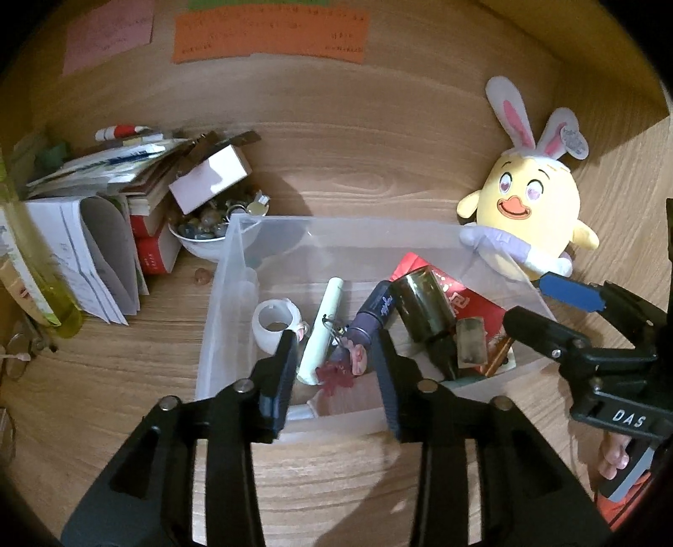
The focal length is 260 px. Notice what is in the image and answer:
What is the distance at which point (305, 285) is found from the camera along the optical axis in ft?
0.836

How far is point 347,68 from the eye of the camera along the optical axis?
0.706ft

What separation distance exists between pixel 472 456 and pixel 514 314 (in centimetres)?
12.4

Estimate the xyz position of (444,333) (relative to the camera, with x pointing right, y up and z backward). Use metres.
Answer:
(0.083, -0.047, -0.182)

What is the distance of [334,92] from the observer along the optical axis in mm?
233

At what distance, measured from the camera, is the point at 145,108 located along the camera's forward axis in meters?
0.186

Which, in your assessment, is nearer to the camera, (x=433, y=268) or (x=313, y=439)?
(x=313, y=439)

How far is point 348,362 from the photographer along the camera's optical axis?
6.62 inches

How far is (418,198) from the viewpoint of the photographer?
34.8 centimetres

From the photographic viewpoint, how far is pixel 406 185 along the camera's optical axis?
0.330 m

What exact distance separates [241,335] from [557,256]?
1.142ft

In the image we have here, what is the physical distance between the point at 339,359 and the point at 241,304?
0.281ft

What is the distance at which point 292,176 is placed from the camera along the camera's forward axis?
0.294 metres

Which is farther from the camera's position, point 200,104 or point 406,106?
point 406,106

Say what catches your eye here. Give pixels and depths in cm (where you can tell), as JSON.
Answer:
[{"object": "pink charm", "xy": [336, 375], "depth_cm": 16.2}, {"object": "pale green tube", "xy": [324, 333], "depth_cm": 19.0}, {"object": "clear plastic bin", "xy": [236, 295]}]

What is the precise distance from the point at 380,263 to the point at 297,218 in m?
0.096

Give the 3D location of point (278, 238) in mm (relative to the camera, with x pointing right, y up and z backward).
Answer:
(-49, 28, -215)

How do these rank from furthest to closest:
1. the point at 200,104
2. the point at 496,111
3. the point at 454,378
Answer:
the point at 496,111 > the point at 200,104 > the point at 454,378
